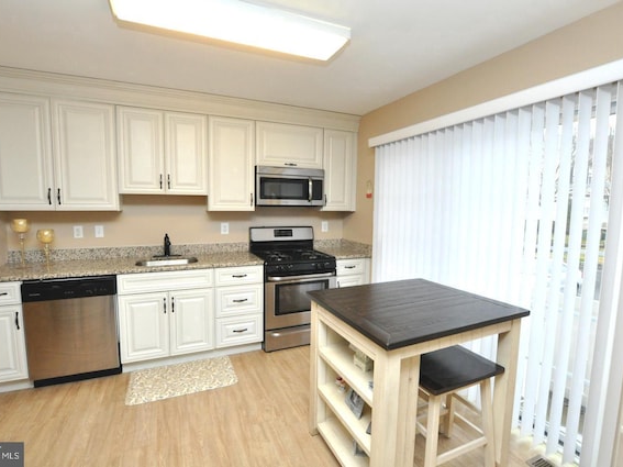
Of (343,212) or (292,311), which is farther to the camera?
(343,212)

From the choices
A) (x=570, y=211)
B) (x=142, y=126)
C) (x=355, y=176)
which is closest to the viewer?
(x=570, y=211)

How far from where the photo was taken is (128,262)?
2.83 m

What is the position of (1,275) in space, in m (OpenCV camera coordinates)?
(-2.31, 0.31, 2.20)

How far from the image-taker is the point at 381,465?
135 cm

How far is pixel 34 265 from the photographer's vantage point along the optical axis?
2592 millimetres

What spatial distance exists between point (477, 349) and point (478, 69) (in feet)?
6.68

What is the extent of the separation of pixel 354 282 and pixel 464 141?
1.81m

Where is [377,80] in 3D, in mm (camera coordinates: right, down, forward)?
(541, -1267, 2568)

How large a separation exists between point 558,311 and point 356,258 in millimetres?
1877

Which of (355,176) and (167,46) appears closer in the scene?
(167,46)

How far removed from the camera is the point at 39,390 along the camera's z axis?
2.33 m

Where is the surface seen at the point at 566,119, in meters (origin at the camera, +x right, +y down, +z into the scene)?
(1.40, -0.63, 1.75)

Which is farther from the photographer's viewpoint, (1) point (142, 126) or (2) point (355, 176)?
(2) point (355, 176)

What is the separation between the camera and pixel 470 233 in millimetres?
2326

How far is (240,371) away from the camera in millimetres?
2703

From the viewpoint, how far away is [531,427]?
1.98 metres

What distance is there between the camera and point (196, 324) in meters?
2.80

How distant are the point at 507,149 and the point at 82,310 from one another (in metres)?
3.32

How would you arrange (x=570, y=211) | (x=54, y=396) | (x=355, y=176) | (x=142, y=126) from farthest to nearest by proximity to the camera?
(x=355, y=176), (x=142, y=126), (x=54, y=396), (x=570, y=211)

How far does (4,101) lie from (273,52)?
7.12 ft

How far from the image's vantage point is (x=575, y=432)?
1.74 m

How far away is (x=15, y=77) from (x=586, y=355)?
423cm
